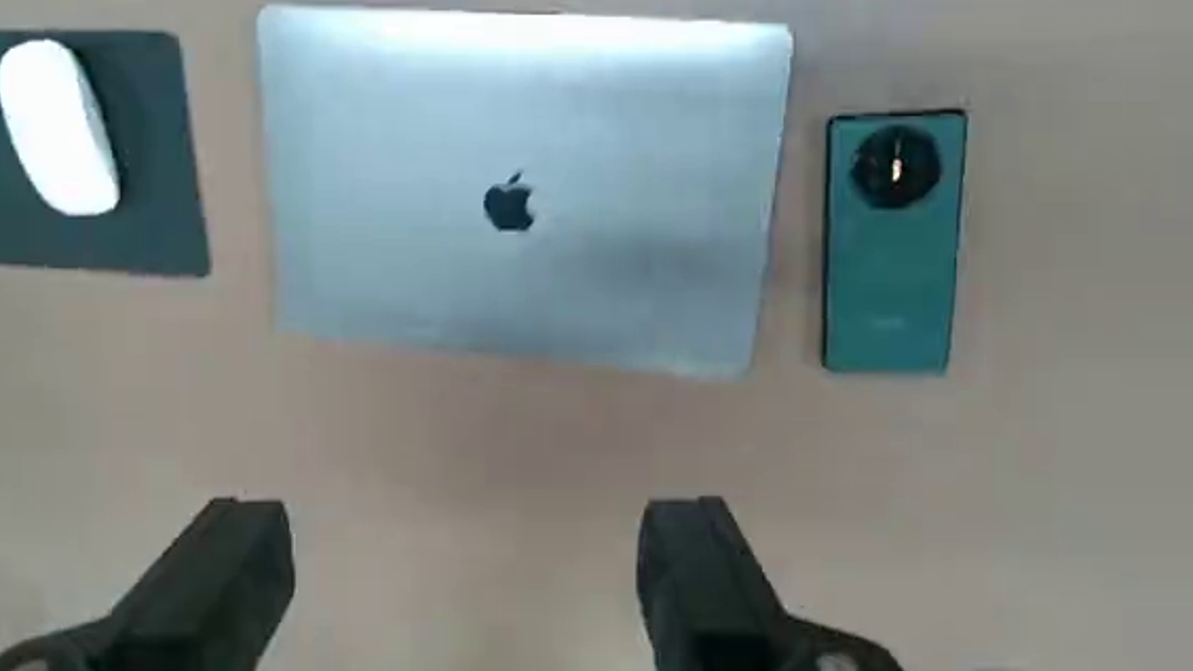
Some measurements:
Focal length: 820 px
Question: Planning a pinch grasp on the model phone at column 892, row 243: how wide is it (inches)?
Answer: 2.9 in.

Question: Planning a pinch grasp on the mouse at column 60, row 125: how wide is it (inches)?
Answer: 2.4 in.

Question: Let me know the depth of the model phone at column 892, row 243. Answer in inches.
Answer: 18.1 in.

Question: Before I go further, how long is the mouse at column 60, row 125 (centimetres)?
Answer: 11.4 cm.

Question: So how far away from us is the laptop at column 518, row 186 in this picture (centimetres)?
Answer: 48.9 cm.

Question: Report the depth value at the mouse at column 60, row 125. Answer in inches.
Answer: 20.1 in.

